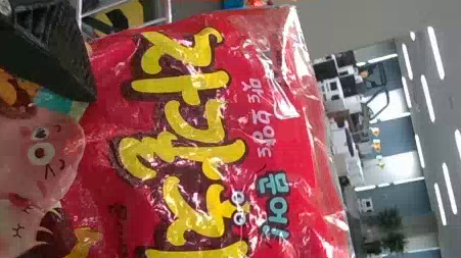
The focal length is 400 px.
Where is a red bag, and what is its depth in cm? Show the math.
Location: (205, 158)
Edges: (62, 204), (330, 153)
Apparent span = sqrt((330 - 62)**2 + (204 - 153)**2) = 273 px
Actual span ~ 11.2 cm
Distance from the camera = focal length * actual span / apparent span = 400 * 11.2 / 273 = 16.4 cm
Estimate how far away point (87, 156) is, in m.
0.159
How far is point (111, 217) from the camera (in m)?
0.156
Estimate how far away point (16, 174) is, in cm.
15.8
